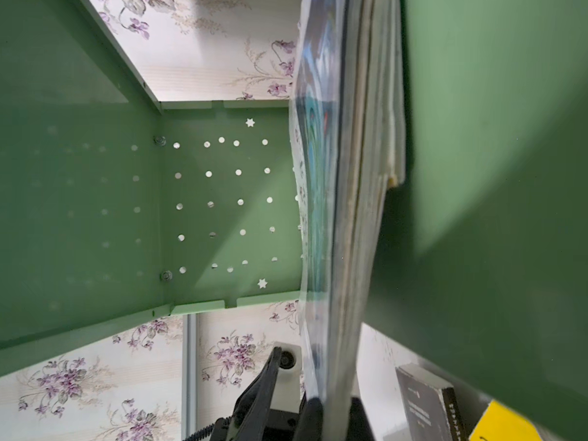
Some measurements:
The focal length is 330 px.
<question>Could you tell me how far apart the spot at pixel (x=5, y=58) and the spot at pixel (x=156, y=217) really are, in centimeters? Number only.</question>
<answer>18.6</answer>
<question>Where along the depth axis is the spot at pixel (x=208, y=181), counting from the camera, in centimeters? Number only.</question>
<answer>35.4</answer>
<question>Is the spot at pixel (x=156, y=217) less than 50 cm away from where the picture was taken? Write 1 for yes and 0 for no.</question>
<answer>1</answer>
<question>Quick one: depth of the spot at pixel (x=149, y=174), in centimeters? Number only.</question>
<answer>32.5</answer>
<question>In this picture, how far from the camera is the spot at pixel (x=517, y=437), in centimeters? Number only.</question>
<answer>19.3</answer>
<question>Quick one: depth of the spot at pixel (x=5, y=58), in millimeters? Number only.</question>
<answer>160</answer>
